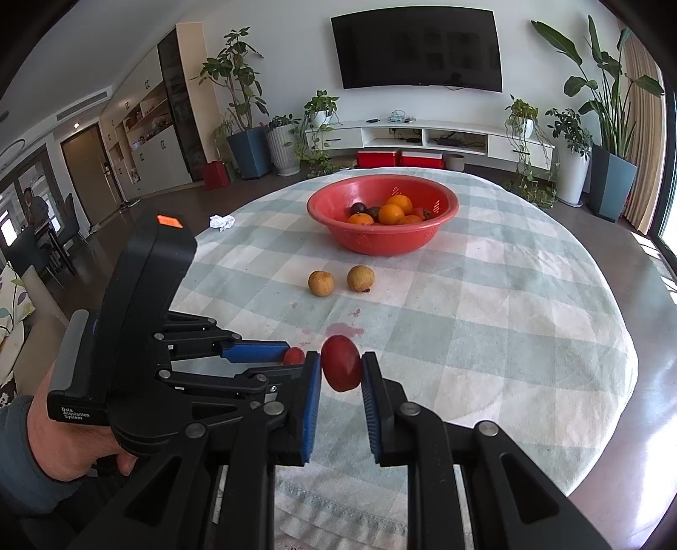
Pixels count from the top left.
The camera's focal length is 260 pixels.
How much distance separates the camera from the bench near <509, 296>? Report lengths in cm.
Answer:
23.2 cm.
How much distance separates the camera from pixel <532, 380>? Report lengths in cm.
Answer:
15.7 cm.
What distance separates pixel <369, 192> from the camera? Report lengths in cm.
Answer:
40.4 cm.
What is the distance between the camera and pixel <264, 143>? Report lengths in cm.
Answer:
235.8 cm.
